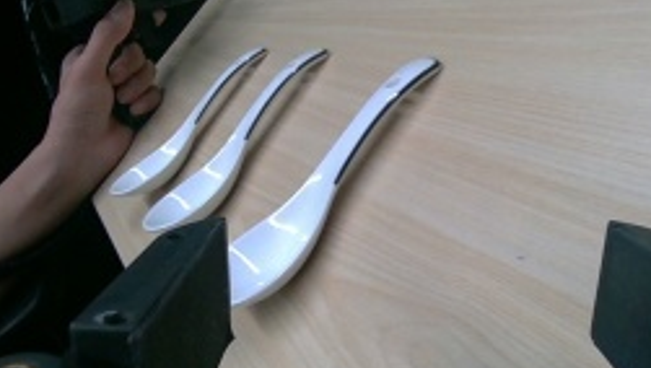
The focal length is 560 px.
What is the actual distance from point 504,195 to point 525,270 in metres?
0.03

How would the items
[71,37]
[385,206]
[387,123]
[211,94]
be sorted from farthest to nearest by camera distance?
1. [71,37]
2. [211,94]
3. [387,123]
4. [385,206]

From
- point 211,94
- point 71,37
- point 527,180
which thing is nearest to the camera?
point 527,180

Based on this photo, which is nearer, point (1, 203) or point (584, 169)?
point (584, 169)

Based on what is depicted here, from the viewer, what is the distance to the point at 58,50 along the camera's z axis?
1.546 ft

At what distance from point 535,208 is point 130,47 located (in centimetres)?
39.6

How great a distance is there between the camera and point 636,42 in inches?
6.65

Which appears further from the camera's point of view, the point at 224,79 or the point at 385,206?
the point at 224,79

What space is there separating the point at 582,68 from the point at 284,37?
0.23 m

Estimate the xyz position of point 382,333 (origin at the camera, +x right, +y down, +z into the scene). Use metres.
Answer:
(0.018, 0.046, 0.172)

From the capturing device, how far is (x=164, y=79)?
52.3 cm

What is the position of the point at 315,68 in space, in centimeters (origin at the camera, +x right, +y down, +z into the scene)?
(-0.5, -6.3, 31.6)

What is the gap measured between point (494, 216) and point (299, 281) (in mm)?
82

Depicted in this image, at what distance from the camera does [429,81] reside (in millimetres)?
233

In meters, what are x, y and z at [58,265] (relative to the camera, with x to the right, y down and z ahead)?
(-0.207, 0.064, 0.445)

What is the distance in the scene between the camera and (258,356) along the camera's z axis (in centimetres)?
20.7

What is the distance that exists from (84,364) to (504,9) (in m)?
0.21

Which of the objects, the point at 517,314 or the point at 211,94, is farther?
the point at 211,94

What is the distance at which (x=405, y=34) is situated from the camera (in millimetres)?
268

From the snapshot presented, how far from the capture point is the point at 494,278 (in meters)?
0.15

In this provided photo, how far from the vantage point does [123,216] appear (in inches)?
15.43

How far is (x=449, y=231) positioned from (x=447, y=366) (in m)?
0.04

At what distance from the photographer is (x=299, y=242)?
209 mm
